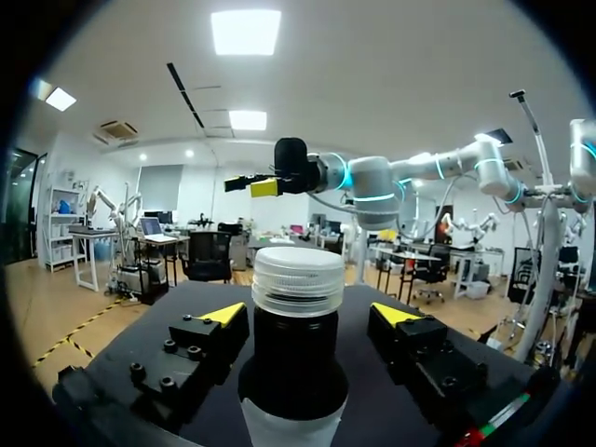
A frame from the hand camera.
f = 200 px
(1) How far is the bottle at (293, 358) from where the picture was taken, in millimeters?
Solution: 66 mm, roughly.
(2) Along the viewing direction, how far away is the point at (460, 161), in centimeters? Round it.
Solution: Somewhere near 47 cm.
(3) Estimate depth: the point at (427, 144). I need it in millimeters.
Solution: Roughly 2515 mm.
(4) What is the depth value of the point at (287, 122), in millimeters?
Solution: Around 2437 mm.
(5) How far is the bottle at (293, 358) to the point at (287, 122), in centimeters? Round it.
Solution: About 284 cm.
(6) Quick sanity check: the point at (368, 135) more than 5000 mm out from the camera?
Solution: no
